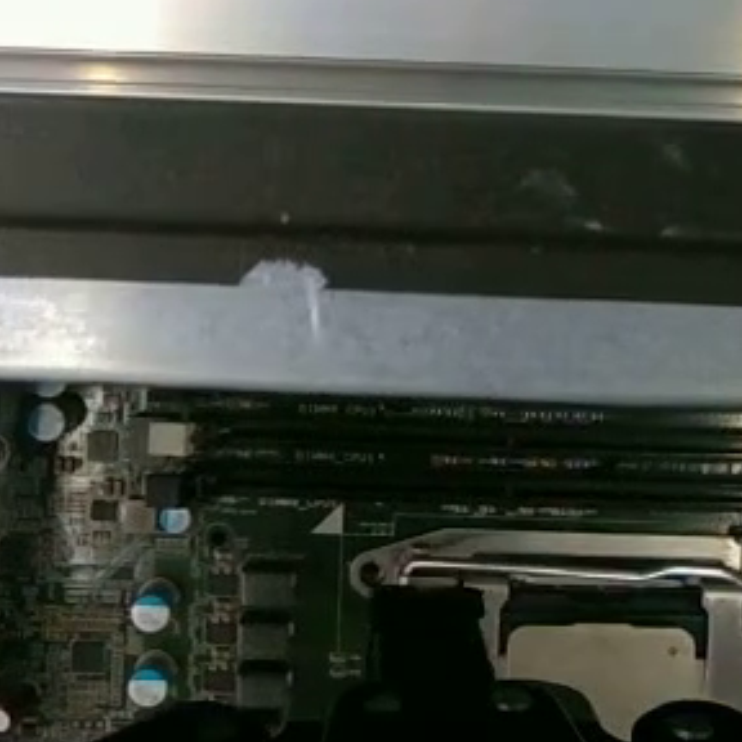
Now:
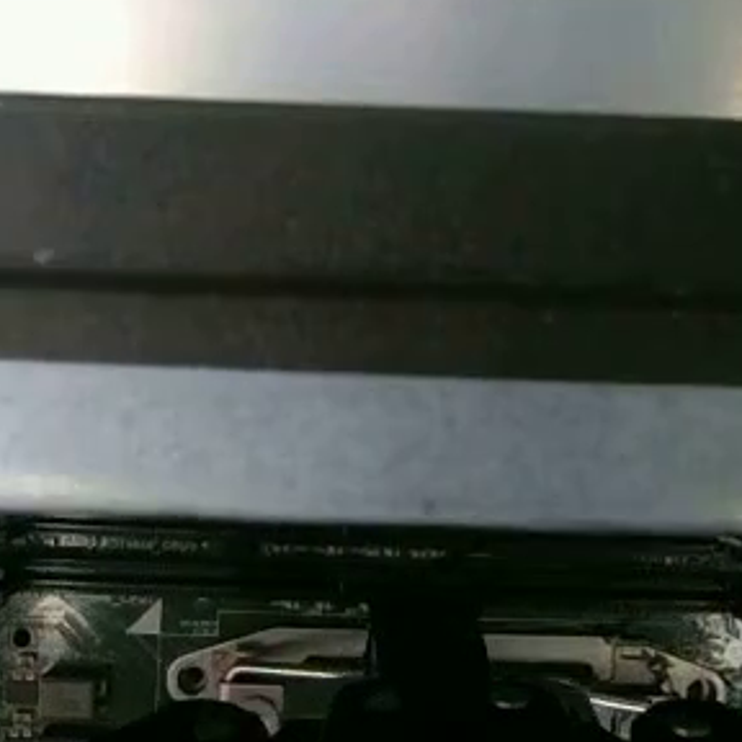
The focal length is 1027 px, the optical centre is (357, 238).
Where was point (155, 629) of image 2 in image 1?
[338, 530]
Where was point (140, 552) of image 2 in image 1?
[324, 462]
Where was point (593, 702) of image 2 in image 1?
[727, 592]
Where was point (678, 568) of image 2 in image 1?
out of view
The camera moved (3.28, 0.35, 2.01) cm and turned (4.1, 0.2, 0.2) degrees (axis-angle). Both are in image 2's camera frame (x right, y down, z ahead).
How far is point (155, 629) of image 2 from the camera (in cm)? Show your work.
Match in image 1: (338, 530)
Lens distortion: small
Corrected for the turn = (338, 530) rotated by (-4.1, -0.2, -0.2) degrees = (335, 611)
Shift in x = 335 − 155 = 180 px
Pixels from centre = 335 − 357 = -22 px
Depth = (focal length × move right − pixels from centre × move ahead) / shift = (1027 × 3.28 − (-22) × 2.01) / 180 = (3368.56 − (-44.22)) / 180 = 3412.78 / 180 = 19.0 cm
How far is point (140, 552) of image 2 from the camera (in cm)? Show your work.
Match in image 1: (324, 462)
Lens distortion: small
Corrected for the turn = (324, 462) rotated by (-4.1, -0.2, -0.2) degrees = (321, 540)
Shift in x = 321 − 140 = 181 px
Pixels from centre = 321 − 357 = -36 px
Depth = (focal length × move right − pixels from centre × move ahead) / shift = (1027 × 3.28 − (-36) × 2.01) / 181 = (3368.56 − (-72.36)) / 181 = 3440.92 / 181 = 19.0 cm
